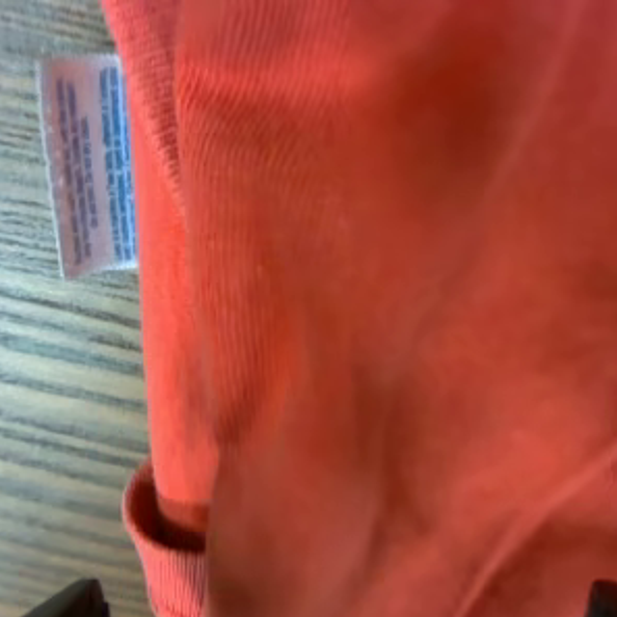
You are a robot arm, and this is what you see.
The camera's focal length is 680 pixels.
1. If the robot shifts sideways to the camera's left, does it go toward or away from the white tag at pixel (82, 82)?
Toward
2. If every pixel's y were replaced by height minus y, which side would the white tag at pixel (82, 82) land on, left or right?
Left
